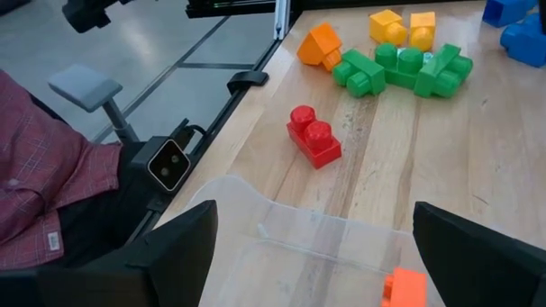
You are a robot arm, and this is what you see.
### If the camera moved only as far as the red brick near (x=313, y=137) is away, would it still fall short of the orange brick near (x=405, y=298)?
No.

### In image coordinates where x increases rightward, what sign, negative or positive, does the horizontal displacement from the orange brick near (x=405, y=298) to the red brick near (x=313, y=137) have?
Negative.

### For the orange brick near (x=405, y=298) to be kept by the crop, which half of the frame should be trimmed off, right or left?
Left.

